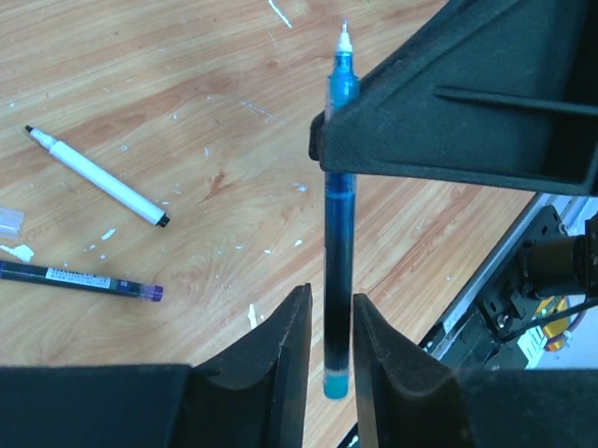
### quick check: the white pen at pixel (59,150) left or right of the tool tip
a: left b: right
a

### How far in front of the tool tip does the white pen sit along the gripper's pointing direction, ignoring sideways offset?
a: 15.1 centimetres b: 9.4 centimetres
b

